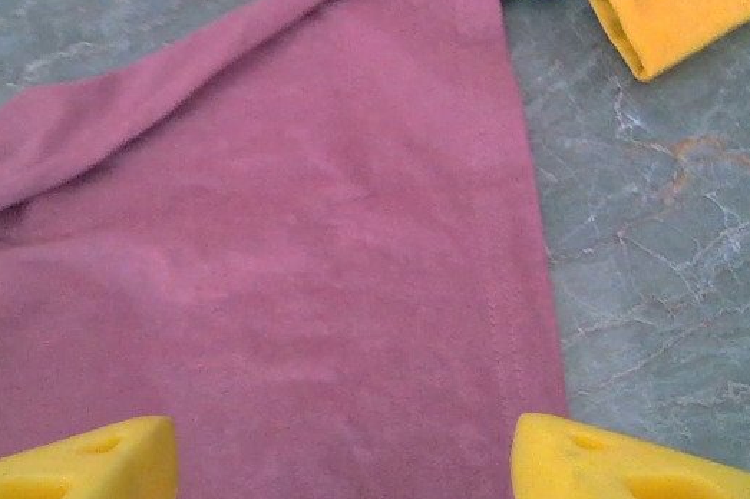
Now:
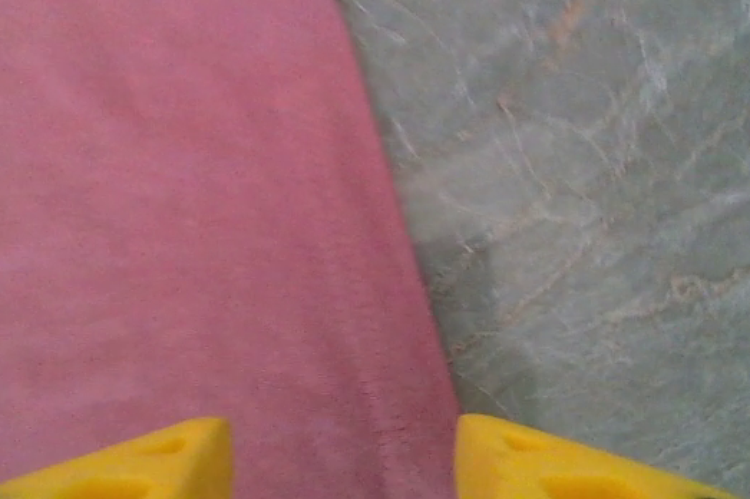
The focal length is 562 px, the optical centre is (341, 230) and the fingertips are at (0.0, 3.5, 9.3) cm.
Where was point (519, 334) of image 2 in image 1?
[609, 399]
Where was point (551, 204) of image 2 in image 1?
[645, 311]
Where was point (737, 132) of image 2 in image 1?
out of view
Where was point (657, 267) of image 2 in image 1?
[719, 372]
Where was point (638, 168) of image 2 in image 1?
[712, 299]
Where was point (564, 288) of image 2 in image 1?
[647, 373]
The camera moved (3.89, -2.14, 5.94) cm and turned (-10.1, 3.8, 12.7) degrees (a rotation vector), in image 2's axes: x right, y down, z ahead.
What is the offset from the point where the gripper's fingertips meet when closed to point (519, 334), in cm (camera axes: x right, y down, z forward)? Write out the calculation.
Same point in image 1: (609, 399)
Lens distortion: small
Without the rotation = (609, 399) rotated by (10.1, -3.8, -12.7) degrees = (576, 238)
Disparity in y = 238 - 334 = -96 px
Pixels from centre = 238 - 230 = 8 px
Depth = (focal length * move down - pixels from centre * move ahead) / disparity = (562 * (-2.14) - 8 * 5.94) / (-96) = (-1202.68 - 47.52) / (-96) = -1250.2 / (-96) = 13.0 cm
Right of the camera = (x - centre x) * depth / focal length = (519 - 341) * 13.0 / 562 = 4.1 cm
Down from the camera = (y - centre y) * depth / focal length = (334 - 230) * 13.0 / 562 = 2.4 cm
From the fingertips = (right, down, depth) - fingertips = (4.1, 2.4, 13.0) - (0.0, 3.5, 9.3) = (4.1, -1.1, 3.7) cm
Between the fingers? no
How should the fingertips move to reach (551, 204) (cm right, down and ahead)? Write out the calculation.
Same point in image 1: (645, 311)
Lens distortion: small
Without the rotation = (645, 311) rotated by (10.1, -3.8, -12.7) degrees = (598, 149)
Disparity in y = 149 - 204 = -55 px
Pixels from centre = 149 - 230 = -81 px
Depth = (focal length * move down - pixels from centre * move ahead) / disparity = (562 * (-2.14) - (-81) * 5.94) / (-55) = (-1202.68 - (-481.14)) / (-55) = -721.54 / (-55) = 13.1 cm
Right of the camera = (x - centre x) * depth / focal length = (551 - 341) * 13.1 / 562 = 4.9 cm
Down from the camera = (y - centre y) * depth / focal length = (204 - 230) * 13.1 / 562 = -0.6 cm
From the fingertips = (right, down, depth) - fingertips = (4.9, -0.6, 13.1) - (0.0, 3.5, 9.3) = (4.9, -4.1, 3.8) cm
Between the fingers? no
